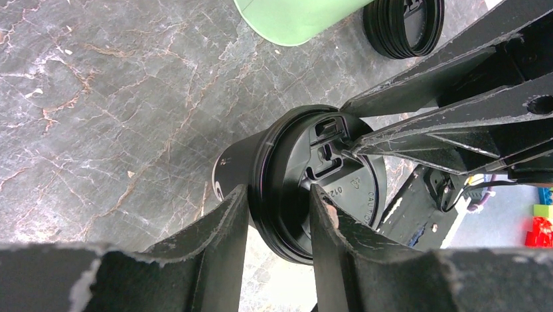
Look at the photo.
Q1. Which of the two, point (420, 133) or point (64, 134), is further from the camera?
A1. point (64, 134)

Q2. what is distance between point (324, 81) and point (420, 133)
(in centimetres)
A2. around 18.1 centimetres

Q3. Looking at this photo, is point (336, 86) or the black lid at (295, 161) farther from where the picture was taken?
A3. point (336, 86)

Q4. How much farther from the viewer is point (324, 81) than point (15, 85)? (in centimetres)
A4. around 12.8 centimetres

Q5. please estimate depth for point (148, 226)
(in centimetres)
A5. around 21.2 centimetres

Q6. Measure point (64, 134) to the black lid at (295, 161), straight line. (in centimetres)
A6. around 15.7 centimetres

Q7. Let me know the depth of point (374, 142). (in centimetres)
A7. around 14.6 centimetres

